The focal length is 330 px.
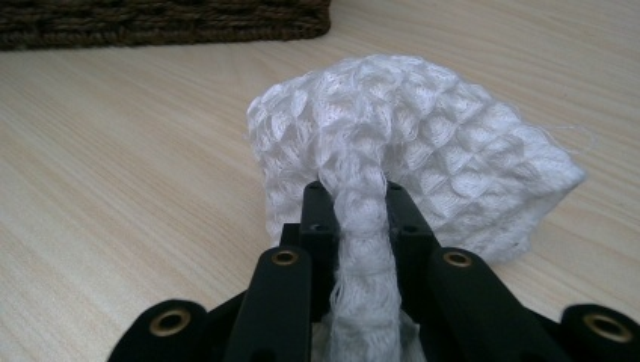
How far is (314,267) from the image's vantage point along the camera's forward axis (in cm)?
7.6

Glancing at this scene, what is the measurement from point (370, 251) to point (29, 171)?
174mm

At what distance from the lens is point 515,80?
21.0 centimetres

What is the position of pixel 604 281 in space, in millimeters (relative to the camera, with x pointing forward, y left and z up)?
(143, -125, -44)

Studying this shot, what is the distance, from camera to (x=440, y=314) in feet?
0.20

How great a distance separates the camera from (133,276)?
13.5 centimetres

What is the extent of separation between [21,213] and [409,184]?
16.9 cm

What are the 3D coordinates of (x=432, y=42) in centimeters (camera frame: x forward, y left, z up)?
(22.7, -7.8, 9.6)

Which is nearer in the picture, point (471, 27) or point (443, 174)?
point (443, 174)

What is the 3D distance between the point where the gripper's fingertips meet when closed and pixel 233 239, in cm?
6.1

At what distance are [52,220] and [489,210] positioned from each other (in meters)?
0.18

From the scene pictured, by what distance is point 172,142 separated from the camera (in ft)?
0.56

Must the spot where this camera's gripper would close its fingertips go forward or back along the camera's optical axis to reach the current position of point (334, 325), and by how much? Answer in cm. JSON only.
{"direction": "back", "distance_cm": 4.1}

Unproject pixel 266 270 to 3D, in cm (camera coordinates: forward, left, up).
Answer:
(6.5, 1.0, -1.8)

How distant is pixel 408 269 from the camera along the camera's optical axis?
2.99 inches

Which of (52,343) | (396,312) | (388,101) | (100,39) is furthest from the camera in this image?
(100,39)

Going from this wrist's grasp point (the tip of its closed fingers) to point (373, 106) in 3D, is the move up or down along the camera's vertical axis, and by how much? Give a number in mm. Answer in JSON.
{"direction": "up", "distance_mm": 29}

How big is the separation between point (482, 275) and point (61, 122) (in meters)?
0.21

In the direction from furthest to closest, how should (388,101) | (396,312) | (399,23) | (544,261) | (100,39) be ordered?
(399,23)
(100,39)
(544,261)
(388,101)
(396,312)

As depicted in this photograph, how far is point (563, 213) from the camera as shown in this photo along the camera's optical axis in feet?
0.53

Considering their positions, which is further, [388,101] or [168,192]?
[168,192]

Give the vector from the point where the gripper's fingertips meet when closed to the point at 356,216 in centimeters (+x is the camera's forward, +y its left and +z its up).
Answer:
(-3.0, 0.0, -0.2)

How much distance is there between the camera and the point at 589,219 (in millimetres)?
160

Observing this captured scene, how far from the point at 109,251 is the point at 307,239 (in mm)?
111

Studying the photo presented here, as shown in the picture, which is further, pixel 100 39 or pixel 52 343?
pixel 100 39

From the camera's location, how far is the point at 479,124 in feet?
0.35

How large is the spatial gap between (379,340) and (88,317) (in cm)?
11.9
